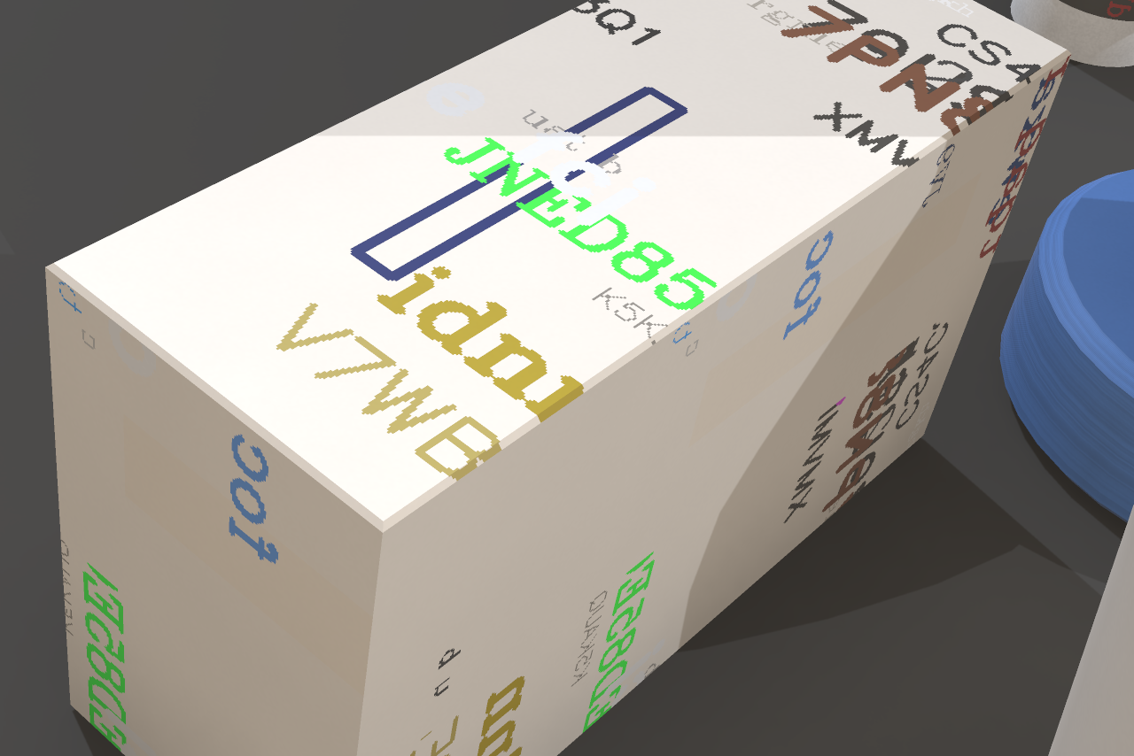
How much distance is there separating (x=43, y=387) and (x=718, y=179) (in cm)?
15.4

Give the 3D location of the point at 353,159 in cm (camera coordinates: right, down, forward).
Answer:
(-3.1, -3.2, 27.0)

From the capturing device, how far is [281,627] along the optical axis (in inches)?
9.66

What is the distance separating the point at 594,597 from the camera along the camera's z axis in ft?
0.938

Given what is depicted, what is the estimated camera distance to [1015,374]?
0.394 m

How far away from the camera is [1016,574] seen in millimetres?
363

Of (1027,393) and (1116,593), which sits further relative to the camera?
(1027,393)

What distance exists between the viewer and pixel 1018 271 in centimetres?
43.8

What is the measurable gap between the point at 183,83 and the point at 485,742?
22.0 cm

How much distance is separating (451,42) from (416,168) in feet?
0.695

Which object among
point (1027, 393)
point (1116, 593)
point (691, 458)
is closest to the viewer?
point (1116, 593)

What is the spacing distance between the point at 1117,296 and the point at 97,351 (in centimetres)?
22.0

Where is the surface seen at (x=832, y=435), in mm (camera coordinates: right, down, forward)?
(49, 11, 338)

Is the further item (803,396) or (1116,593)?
(803,396)

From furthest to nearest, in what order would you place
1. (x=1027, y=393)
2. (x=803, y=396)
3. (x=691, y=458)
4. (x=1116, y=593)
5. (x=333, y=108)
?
(x=333, y=108), (x=1027, y=393), (x=803, y=396), (x=691, y=458), (x=1116, y=593)

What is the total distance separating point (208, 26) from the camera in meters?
0.464

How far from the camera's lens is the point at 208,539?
0.248m

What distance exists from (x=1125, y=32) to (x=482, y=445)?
0.339m

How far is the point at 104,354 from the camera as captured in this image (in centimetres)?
24.4

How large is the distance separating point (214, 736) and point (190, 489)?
0.162ft

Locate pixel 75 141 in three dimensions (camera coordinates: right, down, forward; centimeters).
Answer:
(-11.3, -5.4, 42.1)

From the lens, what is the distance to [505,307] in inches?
9.85
